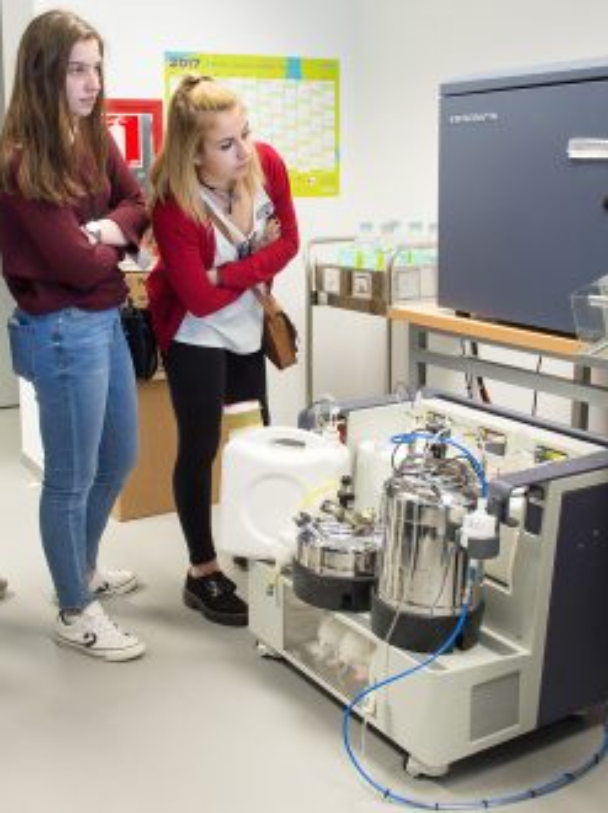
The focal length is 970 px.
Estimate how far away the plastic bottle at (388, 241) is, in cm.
331.2
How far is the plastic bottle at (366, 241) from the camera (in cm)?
316.4
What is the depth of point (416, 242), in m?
3.218
